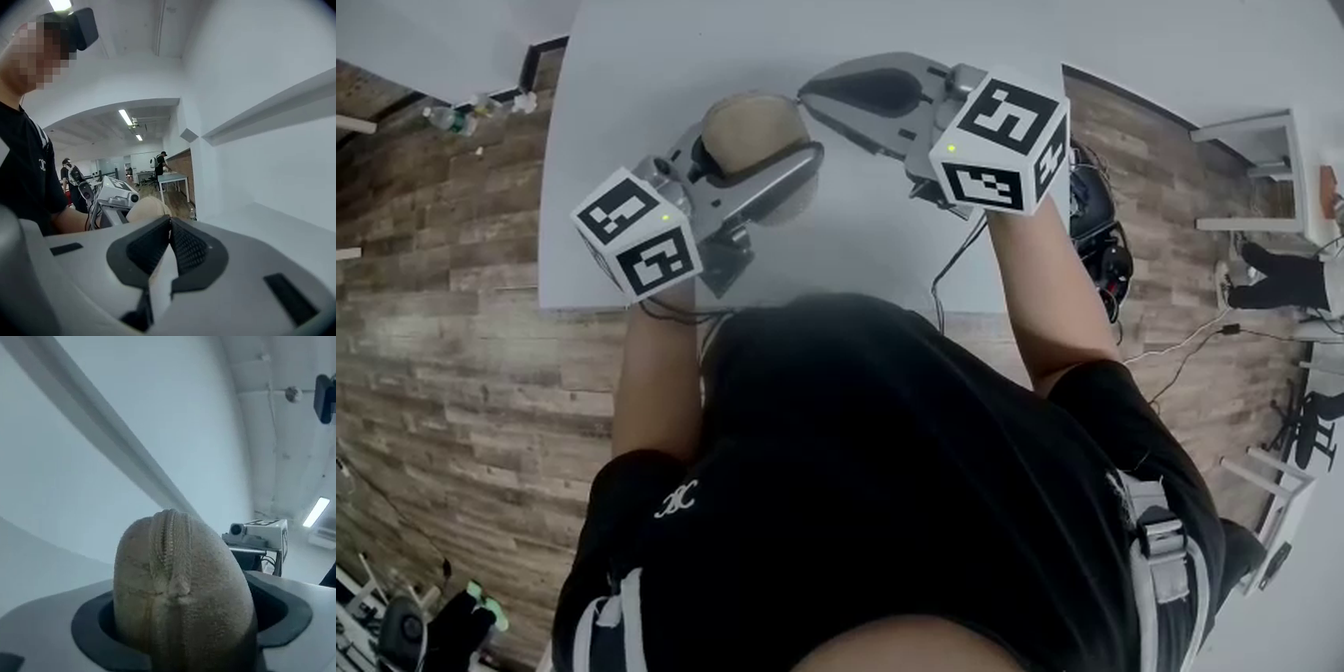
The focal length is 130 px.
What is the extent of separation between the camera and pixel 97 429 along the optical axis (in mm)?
700

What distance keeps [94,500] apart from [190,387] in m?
1.088

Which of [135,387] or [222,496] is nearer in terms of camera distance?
[135,387]

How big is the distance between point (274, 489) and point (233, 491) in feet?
4.976

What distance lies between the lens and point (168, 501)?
3.991 ft

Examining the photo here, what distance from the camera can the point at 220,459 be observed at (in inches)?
55.78

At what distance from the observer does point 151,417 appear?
745 mm

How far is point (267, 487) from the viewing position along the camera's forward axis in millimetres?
2578

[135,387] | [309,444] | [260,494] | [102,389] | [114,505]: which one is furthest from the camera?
[260,494]

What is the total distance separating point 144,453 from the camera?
0.844 meters

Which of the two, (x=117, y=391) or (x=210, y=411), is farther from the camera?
(x=210, y=411)

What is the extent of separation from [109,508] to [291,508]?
158.15 inches

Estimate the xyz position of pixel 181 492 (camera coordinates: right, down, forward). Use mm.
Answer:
(104, -91, 1088)

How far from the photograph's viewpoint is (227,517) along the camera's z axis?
192.5cm

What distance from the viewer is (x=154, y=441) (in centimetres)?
80.3

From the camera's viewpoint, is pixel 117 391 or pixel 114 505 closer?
pixel 117 391

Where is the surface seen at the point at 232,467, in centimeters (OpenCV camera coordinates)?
(86.4, -50.4, 168.1)

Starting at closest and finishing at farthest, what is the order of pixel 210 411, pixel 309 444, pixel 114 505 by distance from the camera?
pixel 114 505, pixel 210 411, pixel 309 444

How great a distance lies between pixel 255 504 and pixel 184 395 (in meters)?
3.561

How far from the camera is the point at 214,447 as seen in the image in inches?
50.08

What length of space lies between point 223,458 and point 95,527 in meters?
1.466

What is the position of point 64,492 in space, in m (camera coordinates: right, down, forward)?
(-0.573, -0.059, 0.678)

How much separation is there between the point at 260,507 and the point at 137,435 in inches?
152.23
